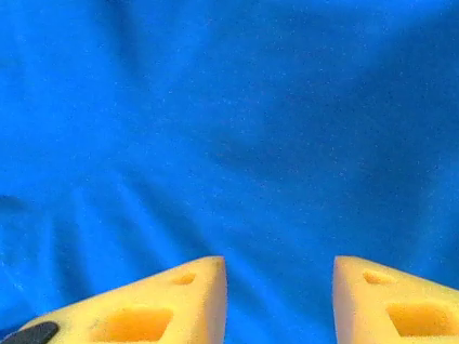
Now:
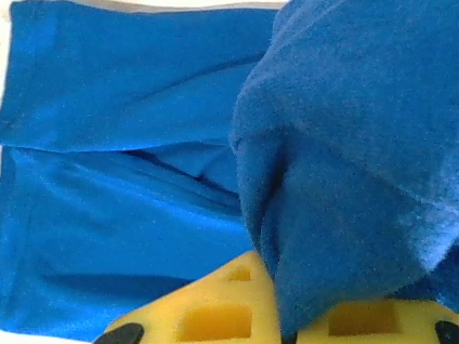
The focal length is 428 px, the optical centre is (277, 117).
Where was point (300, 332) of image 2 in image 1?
on the gripper
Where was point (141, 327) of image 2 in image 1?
on the gripper
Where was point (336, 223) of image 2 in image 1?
moved
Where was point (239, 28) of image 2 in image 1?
out of view
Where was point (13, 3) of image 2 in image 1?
out of view
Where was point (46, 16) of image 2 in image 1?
out of view
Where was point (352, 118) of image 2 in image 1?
moved
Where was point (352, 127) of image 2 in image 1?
moved
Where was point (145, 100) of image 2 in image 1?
out of view
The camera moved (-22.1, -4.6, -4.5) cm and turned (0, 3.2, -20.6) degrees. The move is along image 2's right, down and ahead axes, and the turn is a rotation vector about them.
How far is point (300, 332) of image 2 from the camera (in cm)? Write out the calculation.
In image 1: it moves with the camera, so can't triangulate
Depth ~ 6.2 cm
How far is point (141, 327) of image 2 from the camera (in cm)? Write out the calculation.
In image 1: it moves with the camera, so can't triangulate
Depth ~ 6.3 cm
